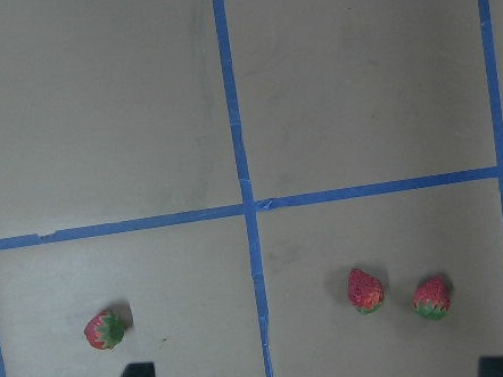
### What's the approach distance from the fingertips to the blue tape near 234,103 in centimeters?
Looks like 32.2 cm.

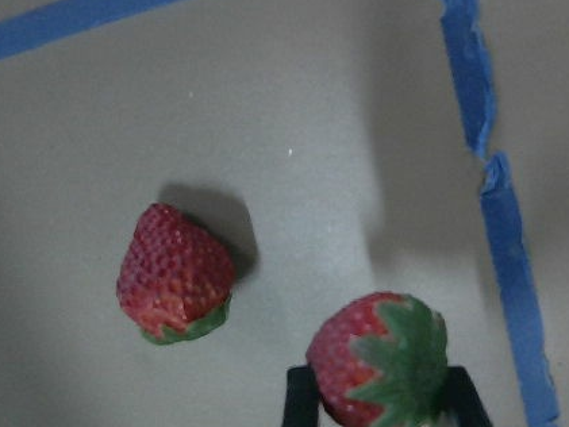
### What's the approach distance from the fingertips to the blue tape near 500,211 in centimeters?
Looks like 1.2 cm.

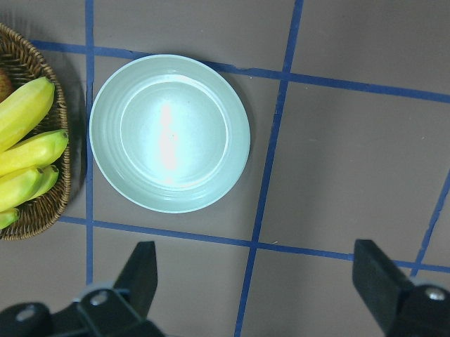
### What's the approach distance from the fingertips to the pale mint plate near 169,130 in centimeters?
Looks like 26.7 cm.

